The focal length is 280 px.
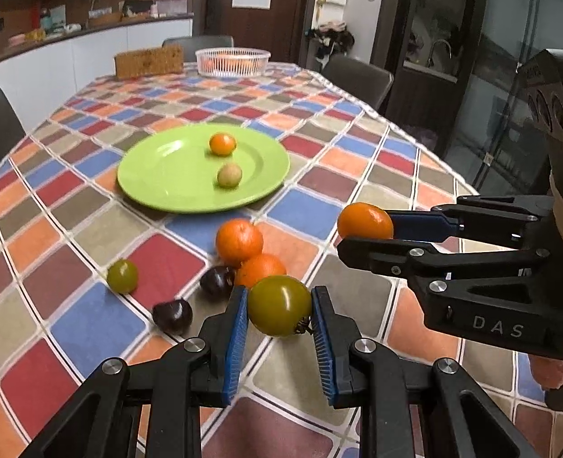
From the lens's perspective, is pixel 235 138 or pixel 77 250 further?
pixel 235 138

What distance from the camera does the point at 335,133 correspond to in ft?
1.619

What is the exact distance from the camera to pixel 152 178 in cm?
31.0

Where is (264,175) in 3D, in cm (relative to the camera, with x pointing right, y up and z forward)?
(-2.0, 6.3, 32.5)

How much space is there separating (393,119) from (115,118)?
212.1 cm

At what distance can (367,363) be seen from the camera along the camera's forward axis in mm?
69

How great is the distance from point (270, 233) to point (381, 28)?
197.7 centimetres

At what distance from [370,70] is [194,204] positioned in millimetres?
709

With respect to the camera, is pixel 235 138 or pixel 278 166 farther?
pixel 235 138

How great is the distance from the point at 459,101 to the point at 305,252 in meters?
1.461

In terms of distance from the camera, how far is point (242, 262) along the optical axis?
0.221m

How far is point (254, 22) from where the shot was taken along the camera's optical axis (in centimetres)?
189.3

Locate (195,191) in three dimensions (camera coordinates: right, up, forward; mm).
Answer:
(-97, 42, 302)

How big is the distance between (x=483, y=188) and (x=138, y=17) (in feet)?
8.036

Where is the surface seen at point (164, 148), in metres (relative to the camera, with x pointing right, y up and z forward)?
(-0.166, 0.114, 0.360)

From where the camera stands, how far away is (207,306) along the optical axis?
204 millimetres

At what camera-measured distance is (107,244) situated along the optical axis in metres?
0.234

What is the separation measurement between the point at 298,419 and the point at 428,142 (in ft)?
7.921

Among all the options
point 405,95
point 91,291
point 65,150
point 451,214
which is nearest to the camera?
point 451,214

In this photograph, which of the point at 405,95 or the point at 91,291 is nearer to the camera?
the point at 91,291

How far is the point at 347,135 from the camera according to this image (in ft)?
1.617

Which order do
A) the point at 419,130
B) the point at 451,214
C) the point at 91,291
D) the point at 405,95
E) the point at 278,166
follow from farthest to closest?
the point at 419,130, the point at 405,95, the point at 278,166, the point at 91,291, the point at 451,214

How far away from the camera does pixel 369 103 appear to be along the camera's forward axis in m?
0.683
